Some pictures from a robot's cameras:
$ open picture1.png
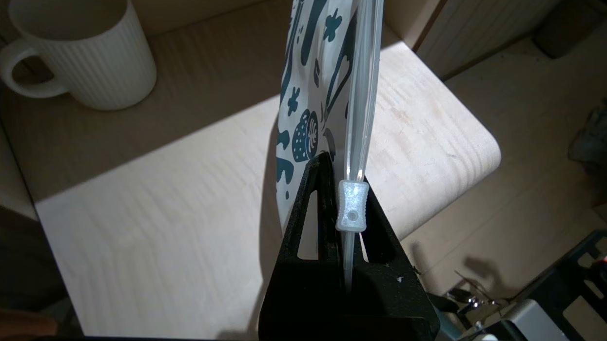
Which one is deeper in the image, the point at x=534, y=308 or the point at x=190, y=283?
point at x=534, y=308
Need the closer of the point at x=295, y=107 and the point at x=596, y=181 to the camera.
point at x=295, y=107
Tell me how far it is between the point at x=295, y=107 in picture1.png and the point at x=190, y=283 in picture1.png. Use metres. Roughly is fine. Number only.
0.18
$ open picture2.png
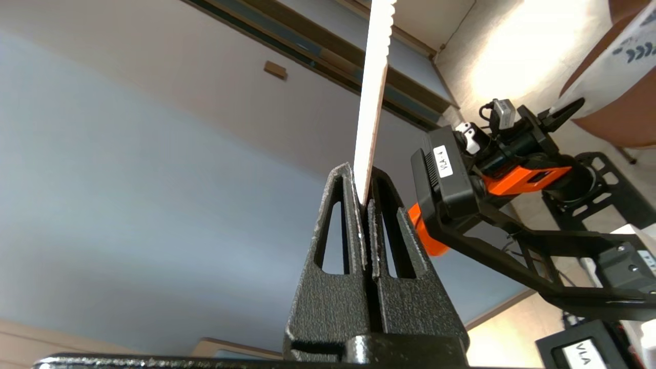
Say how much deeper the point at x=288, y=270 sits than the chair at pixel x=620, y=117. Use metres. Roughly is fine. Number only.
0.46
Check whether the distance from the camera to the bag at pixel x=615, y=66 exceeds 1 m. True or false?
false
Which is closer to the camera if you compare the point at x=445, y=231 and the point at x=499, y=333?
point at x=445, y=231
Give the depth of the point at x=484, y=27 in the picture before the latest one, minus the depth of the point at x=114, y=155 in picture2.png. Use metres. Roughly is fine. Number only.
0.28
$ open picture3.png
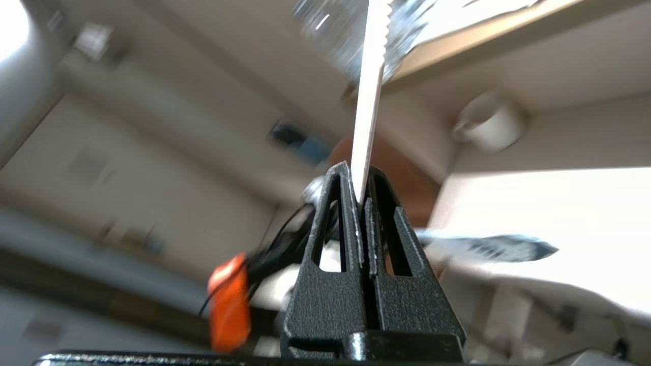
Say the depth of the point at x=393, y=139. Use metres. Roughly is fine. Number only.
0.77
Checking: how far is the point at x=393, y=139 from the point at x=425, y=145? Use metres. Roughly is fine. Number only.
0.09
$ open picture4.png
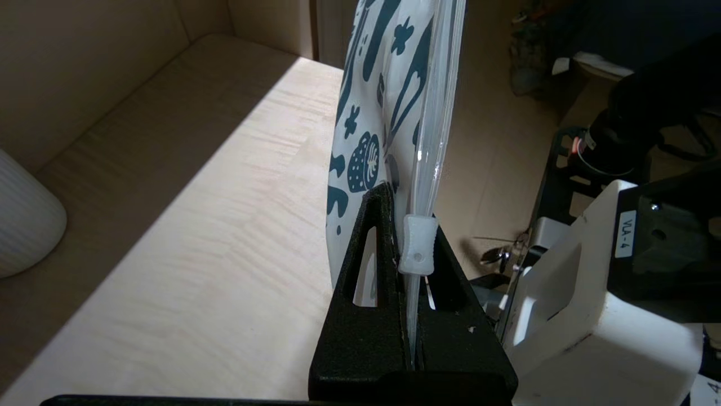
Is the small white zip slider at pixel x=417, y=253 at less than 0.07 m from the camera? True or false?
false
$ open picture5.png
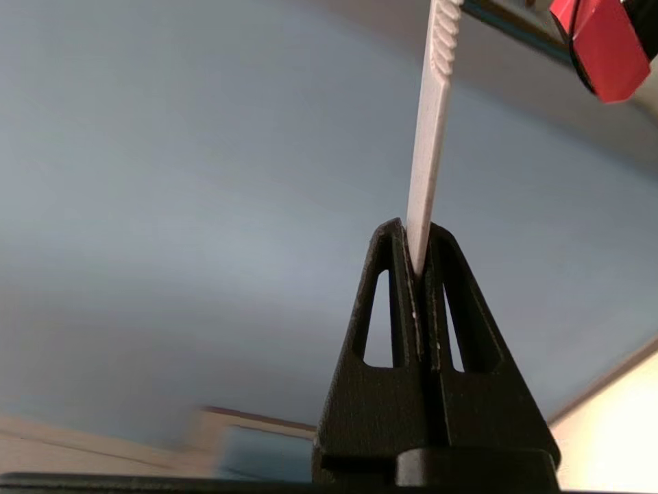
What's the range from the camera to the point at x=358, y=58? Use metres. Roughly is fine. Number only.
0.74
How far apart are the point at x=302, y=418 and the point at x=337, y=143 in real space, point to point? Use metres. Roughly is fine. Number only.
0.99
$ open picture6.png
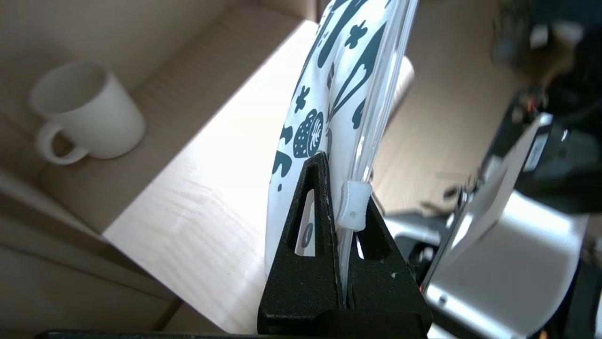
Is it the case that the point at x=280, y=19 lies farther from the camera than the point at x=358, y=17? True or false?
true
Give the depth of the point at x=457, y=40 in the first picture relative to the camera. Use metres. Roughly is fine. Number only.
1.14
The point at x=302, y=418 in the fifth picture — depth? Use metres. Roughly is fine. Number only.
1.47
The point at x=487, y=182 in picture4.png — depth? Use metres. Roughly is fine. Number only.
1.33
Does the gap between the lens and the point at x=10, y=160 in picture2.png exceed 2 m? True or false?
false
